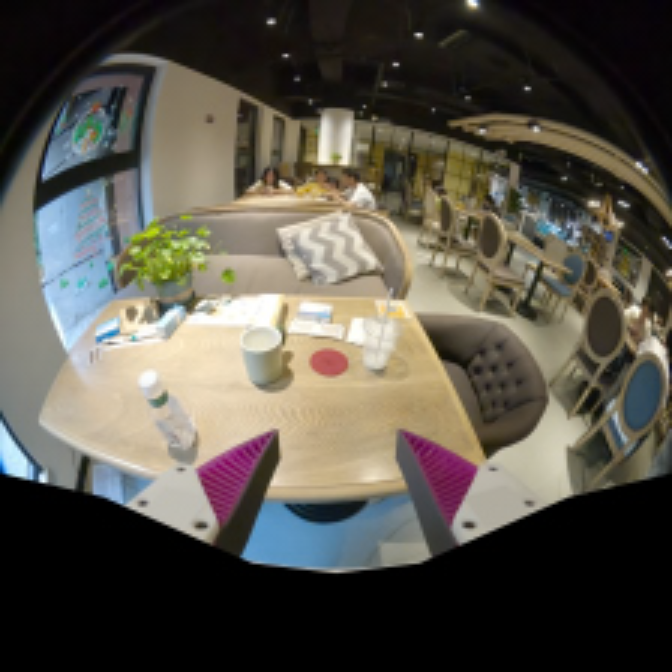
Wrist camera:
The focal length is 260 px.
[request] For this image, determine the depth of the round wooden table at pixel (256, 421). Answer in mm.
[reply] Around 467 millimetres.
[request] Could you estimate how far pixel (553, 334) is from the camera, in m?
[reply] Estimated at 2.196 metres.
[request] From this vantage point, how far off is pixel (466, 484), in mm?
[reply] Depth: 86 millimetres.
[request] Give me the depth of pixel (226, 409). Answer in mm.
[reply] 478 millimetres or so.
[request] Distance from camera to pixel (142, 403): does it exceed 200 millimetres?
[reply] yep
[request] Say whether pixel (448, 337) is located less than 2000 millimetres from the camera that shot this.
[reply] yep
